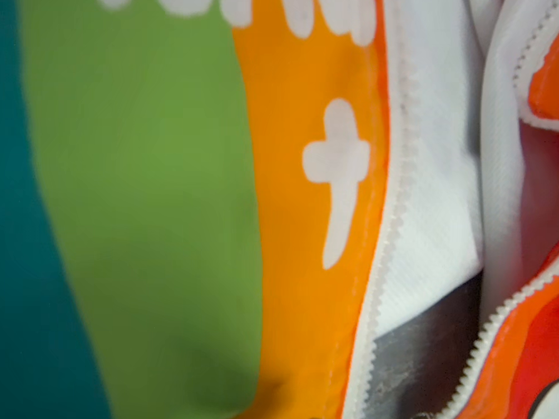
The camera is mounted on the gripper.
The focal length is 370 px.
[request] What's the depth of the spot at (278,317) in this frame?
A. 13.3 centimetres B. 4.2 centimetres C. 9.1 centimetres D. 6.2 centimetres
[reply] C
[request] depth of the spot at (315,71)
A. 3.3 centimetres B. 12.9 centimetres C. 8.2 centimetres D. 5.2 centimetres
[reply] C
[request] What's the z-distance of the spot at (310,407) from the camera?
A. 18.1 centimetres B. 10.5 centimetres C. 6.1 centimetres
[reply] B
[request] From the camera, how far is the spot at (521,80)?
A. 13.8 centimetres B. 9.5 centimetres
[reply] A
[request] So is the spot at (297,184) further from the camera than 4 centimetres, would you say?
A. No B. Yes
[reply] B
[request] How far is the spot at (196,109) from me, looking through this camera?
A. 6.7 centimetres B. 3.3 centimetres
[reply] A
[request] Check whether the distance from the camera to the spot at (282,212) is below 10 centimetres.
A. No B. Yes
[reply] B
